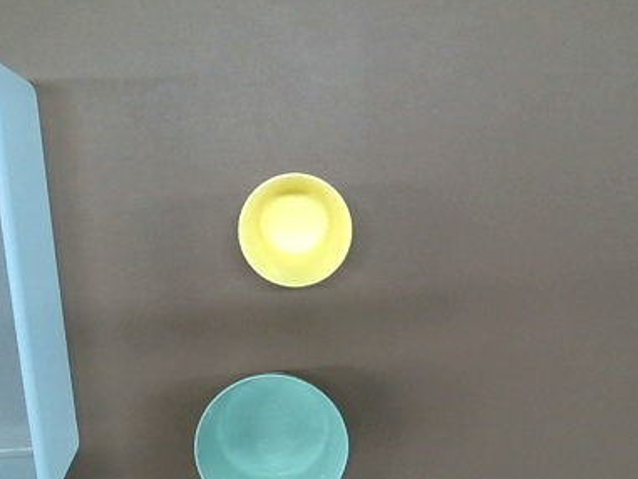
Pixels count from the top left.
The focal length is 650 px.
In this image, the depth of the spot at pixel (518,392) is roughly 551 mm.
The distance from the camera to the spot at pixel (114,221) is 512 mm.
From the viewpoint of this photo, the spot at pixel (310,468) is 535 mm away.
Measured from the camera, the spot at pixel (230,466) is 532 mm away.
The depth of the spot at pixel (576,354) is 548 mm.
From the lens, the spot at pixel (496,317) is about 541 mm away.
